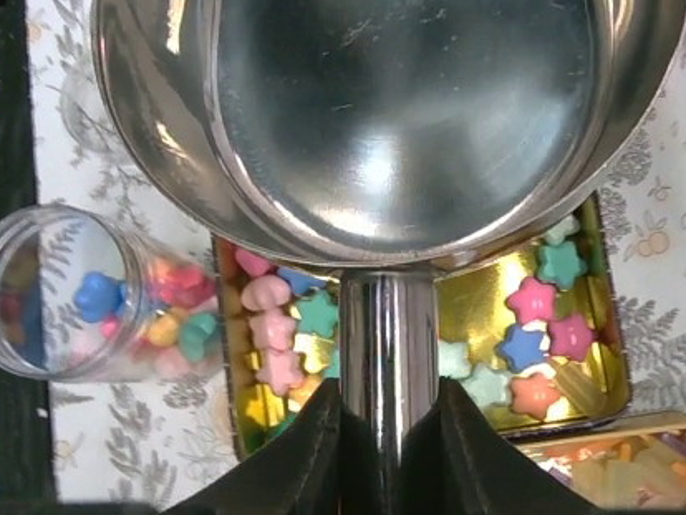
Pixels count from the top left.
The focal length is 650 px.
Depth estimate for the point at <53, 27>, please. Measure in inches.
approximately 15.6 inches
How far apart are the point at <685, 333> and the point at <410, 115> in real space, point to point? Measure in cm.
approximately 23.0 centimeters
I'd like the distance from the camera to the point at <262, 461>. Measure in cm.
approximately 9.4 centimeters
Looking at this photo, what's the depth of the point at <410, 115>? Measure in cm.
approximately 14.7 centimeters
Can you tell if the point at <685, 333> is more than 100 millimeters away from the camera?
yep
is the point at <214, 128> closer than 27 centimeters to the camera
yep
